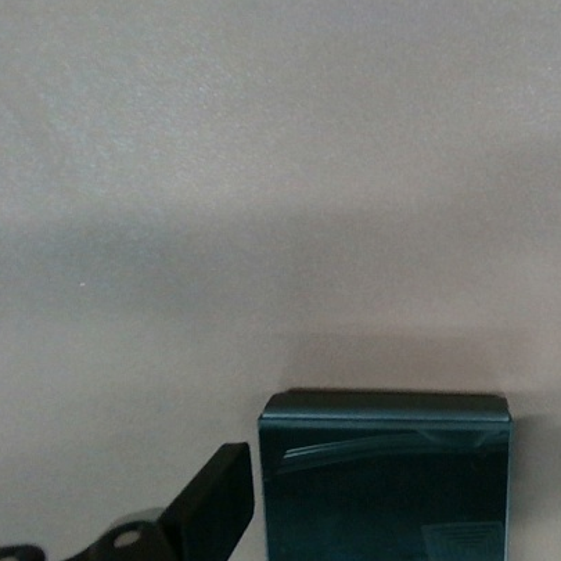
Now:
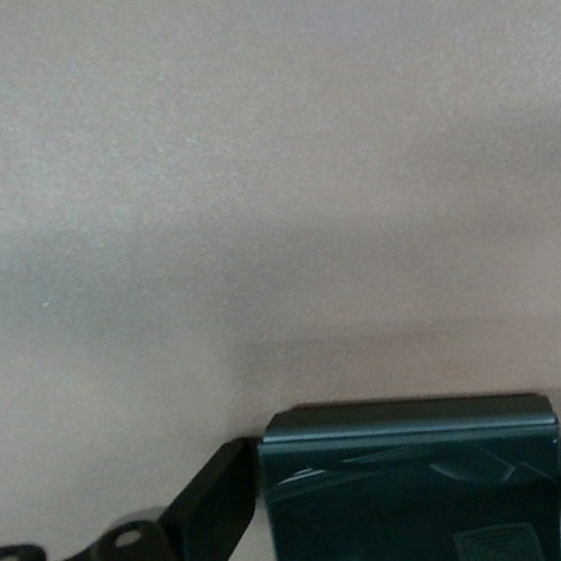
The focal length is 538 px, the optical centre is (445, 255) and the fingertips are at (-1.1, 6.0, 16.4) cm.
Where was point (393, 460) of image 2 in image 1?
[373, 446]
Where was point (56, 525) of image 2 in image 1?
[73, 474]
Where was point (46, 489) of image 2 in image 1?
[68, 442]
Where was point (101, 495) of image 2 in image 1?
[115, 451]
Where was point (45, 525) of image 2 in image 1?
[64, 473]
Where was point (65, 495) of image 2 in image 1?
[84, 449]
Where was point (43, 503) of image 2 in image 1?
[64, 454]
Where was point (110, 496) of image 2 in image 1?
[123, 453]
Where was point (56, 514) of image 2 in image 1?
[74, 464]
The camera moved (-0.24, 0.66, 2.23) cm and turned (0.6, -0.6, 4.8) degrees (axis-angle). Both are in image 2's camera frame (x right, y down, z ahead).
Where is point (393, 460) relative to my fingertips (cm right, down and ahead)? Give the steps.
Match in image 1: (373, 446)
Lens distortion: small
With the camera's turn undone = (373, 446) rotated by (-0.6, 0.6, -4.8) degrees = (395, 457)
Parallax in y = 457 - 460 = -3 px, too small to triangulate
Estimated depth ≈ 12.5 cm
Right of the camera = (x - centre x) · depth / focal length = (393 - 445) · 12.5 / 538 = -1.2 cm
Down from the camera = (y - centre y) · depth / focal length = (460 - 255) · 12.5 / 538 = 4.8 cm
From the fingertips = (right, down, depth) - fingertips = (-1.2, 4.8, 12.5) - (-1.1, 6.0, 16.4) = (-0.1, -1.2, -3.9) cm
Would the fingertips close on that exact spot? maybe
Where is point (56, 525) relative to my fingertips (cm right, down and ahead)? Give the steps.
Match in image 1: (73, 474)
Lens distortion: small
With the camera's turn undone = (73, 474) rotated by (-0.6, 0.6, -4.8) degrees = (99, 509)
Parallax in x = 99 - 56 = 43 px
Pixels from centre = 99 - 445 = -346 px
Depth = (focal length · move right - pixels from centre · move ahead) / parallax = (538 · (-0.24) - (-346) · 2.23) / 43 = (-129.12 - (-771.58)) / 43 = 642.46 / 43 = 14.9 cm
Right of the camera ≈ -10.9 cm
Down from the camera ≈ 7.5 cm
From the fingertips = (right, down, depth) - fingertips = (-10.9, 7.5, 14.9) - (-1.1, 6.0, 16.4) = (-9.8, 1.5, -1.5) cm
Would the fingertips close on that exact spot? no
